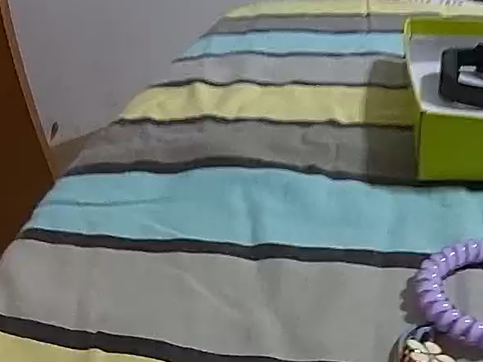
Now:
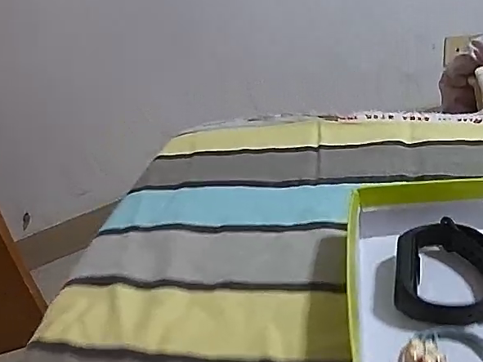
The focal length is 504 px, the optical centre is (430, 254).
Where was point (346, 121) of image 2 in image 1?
[391, 0]
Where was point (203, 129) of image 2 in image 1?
[263, 2]
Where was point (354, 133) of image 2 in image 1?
[398, 7]
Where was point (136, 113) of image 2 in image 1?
[171, 31]
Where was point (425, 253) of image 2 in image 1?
[461, 72]
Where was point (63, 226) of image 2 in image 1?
[91, 137]
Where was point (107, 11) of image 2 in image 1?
out of view
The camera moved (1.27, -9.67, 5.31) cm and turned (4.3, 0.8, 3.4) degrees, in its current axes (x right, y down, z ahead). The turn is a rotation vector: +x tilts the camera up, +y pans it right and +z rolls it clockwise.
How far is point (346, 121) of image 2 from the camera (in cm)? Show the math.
Match in image 1: (391, 0)
Lens distortion: too large to triangulate
Depth ≈ 40.1 cm
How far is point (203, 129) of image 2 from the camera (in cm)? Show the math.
Match in image 1: (263, 2)
Lens distortion: too large to triangulate
Depth ≈ 39.7 cm
